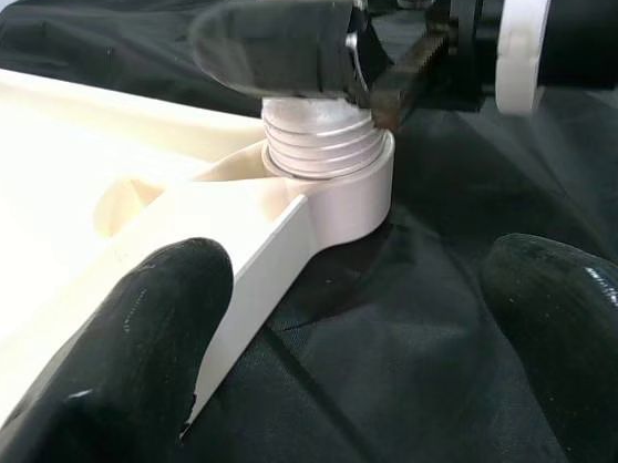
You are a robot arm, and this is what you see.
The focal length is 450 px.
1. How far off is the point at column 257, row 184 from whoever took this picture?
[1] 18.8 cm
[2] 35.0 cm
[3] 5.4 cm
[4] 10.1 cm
1
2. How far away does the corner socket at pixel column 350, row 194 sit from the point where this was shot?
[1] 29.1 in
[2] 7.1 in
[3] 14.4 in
2
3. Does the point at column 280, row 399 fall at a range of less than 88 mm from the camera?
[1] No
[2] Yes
1
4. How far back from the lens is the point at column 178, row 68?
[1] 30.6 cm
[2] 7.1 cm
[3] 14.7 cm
1
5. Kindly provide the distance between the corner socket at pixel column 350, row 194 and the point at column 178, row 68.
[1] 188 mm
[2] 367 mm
1
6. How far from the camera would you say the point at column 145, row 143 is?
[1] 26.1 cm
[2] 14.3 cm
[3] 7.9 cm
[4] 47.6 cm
1
